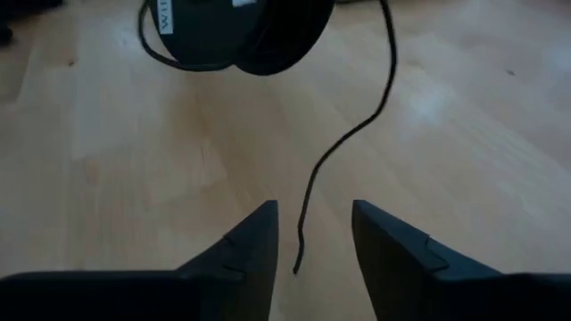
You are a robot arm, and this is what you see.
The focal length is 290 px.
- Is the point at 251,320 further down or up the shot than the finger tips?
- Down.
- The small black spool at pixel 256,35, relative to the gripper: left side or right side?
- Left.
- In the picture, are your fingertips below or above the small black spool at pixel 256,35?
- Below.
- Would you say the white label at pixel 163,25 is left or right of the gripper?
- Left.
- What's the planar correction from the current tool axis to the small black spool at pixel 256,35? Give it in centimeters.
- 2.1 centimeters to the left; 6.1 centimeters up.
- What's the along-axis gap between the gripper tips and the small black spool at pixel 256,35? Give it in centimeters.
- About 0.5 centimeters.
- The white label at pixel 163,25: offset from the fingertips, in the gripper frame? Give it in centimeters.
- 5.5 centimeters to the left; 6.5 centimeters up; 1.6 centimeters forward.
